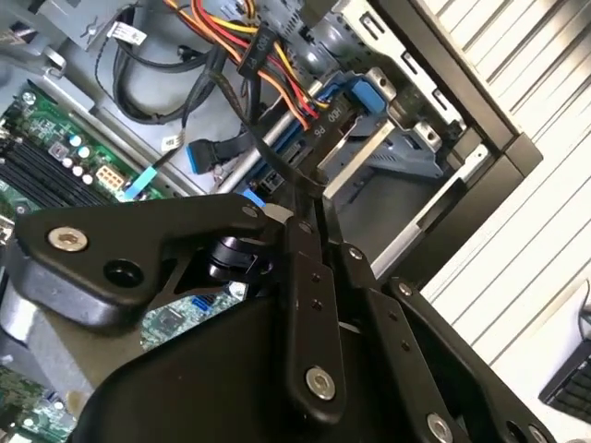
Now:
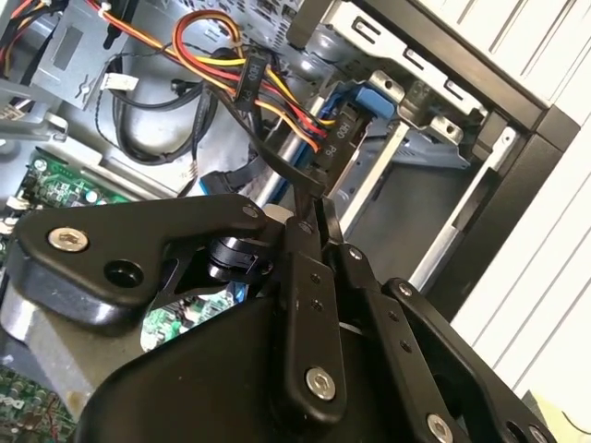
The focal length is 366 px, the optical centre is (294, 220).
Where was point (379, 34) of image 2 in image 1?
[383, 33]
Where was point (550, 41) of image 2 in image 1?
[536, 90]
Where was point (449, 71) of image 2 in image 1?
[439, 81]
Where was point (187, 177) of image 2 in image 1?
[174, 144]
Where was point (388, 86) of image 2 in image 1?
[382, 83]
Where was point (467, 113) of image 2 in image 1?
[448, 123]
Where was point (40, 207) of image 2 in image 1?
[19, 140]
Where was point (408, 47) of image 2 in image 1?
[406, 50]
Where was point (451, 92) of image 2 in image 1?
[437, 101]
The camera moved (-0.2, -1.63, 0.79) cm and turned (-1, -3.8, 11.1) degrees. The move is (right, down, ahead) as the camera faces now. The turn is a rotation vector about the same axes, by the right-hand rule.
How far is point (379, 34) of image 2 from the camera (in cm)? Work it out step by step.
In image 1: (383, 33)
Lens distortion: small
Without the rotation = (383, 33) rotated by (1, 3.8, -11.1) degrees = (370, 6)
Parallax in y = 6 - 34 = -28 px
Pixels from centre = 6 - 220 = -214 px
Depth = (focal length * move down - pixels from centre * move ahead) / parallax = (366 * (-1.63) - (-214) * 0.79) / (-28) = (-596.58 - (-169.06)) / (-28) = -427.52 / (-28) = 15.3 cm
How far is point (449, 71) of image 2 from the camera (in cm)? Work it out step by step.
In image 1: (439, 81)
Lens distortion: small
Without the rotation = (439, 81) rotated by (1, 3.8, -11.1) degrees = (437, 41)
Parallax in y = 41 - 71 = -30 px
Pixels from centre = 41 - 220 = -179 px
Depth = (focal length * move down - pixels from centre * move ahead) / parallax = (366 * (-1.63) - (-179) * 0.79) / (-30) = (-596.58 - (-141.41)) / (-30) = -455.17 / (-30) = 15.2 cm
